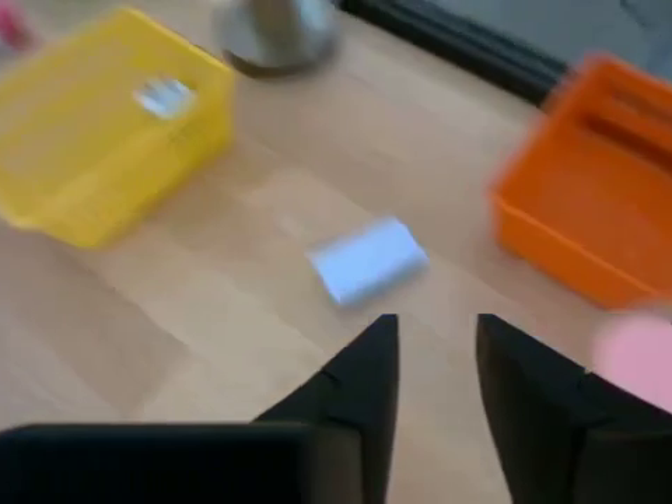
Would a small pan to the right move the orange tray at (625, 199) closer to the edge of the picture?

no

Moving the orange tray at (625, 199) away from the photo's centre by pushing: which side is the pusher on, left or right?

left

